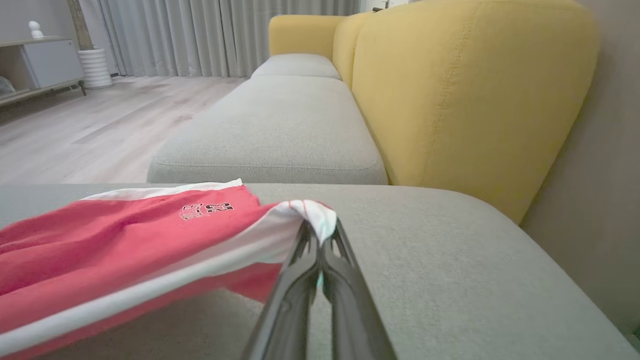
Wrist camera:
What distance separates the surface at <155, 30> from the camera?

~333.9 cm

Is the surface at <76, 9> further away from the camera than the surface at <277, 186>?

yes

If you measured straight from the surface at <513, 120> to the surface at <48, 116> with a ruler, what would you get?

~290.3 cm

Which is farther away in this picture, the surface at <431, 208> or the surface at <48, 116>?

the surface at <48, 116>

From where this photo was taken, how far away is the surface at <513, 120>?

~52.5 cm

